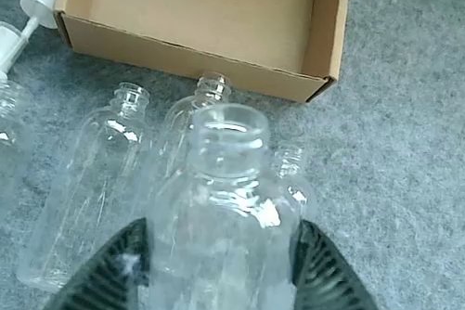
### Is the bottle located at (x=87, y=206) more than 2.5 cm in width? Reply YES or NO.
YES.

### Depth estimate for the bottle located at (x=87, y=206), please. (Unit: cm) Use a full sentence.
By my estimate, the bottle located at (x=87, y=206) is 23.4 cm from the camera.

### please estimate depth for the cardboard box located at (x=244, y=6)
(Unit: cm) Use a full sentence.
In camera coordinates, the cardboard box located at (x=244, y=6) has a depth of 27.7 cm.

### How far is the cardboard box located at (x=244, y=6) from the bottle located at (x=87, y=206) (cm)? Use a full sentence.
Taking depth into account, the cardboard box located at (x=244, y=6) and the bottle located at (x=87, y=206) are 16.1 cm apart.

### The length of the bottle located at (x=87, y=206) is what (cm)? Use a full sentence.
The actual length of the bottle located at (x=87, y=206) is close to 12.3 cm.

